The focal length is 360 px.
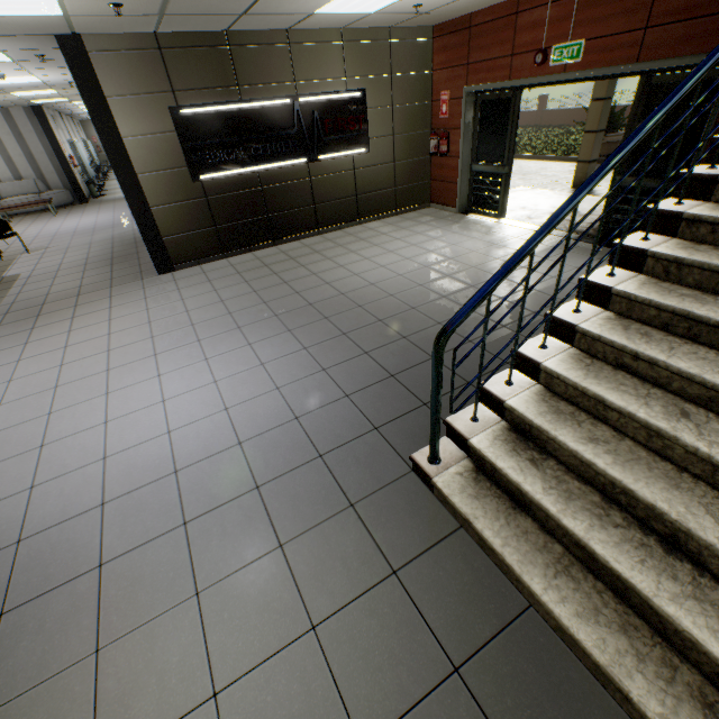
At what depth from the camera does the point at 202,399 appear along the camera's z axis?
3463 mm

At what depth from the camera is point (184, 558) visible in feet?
7.22

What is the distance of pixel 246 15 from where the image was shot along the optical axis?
4.79m

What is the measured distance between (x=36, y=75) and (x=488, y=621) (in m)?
11.5

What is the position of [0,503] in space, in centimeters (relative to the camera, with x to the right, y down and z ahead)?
(-267, 107, 267)

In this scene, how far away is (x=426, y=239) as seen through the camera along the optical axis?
6770 mm

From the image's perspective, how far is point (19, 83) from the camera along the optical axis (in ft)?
26.2

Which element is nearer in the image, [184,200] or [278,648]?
[278,648]

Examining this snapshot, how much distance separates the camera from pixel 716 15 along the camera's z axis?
3850mm

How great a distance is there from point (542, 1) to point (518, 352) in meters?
6.03

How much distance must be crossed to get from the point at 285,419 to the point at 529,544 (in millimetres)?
2017

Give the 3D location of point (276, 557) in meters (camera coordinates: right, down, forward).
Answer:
(-0.49, 1.19, 2.15)

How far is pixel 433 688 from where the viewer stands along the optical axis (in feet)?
5.28

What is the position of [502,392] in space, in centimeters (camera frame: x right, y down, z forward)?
(95, 22, 237)

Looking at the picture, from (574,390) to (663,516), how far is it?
764 mm

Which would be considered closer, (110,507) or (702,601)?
(702,601)

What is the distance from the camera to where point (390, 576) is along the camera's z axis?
2.01 meters

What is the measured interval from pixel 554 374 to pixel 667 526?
91cm

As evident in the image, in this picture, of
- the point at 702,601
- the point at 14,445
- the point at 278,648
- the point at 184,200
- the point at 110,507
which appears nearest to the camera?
the point at 702,601

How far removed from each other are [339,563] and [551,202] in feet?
28.6

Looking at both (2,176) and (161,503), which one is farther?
(2,176)

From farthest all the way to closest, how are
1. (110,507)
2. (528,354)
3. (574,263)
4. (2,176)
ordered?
(2,176) → (574,263) → (110,507) → (528,354)

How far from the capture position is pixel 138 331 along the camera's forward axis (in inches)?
188
